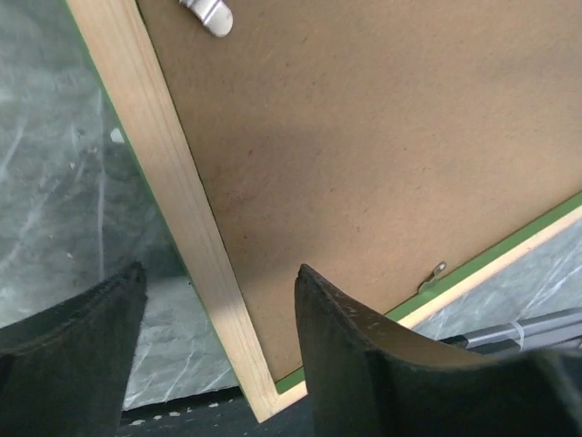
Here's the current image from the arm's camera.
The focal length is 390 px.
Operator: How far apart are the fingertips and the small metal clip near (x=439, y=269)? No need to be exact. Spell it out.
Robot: fifteen centimetres
